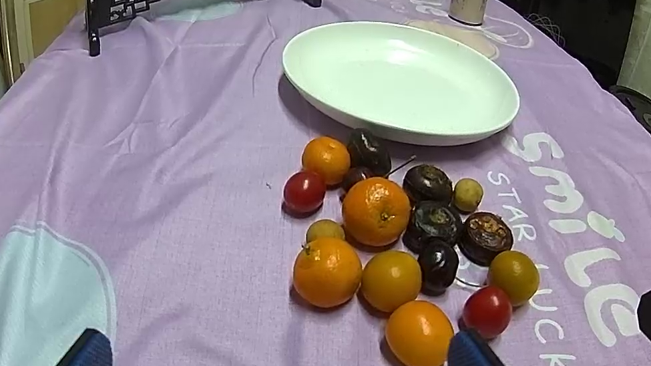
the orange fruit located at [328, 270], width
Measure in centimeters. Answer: 3.9 cm
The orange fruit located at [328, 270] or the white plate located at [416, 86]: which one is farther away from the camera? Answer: the white plate
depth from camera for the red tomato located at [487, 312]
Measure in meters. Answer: 0.209 m
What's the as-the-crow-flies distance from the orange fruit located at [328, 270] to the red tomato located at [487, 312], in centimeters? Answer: 9.7 cm
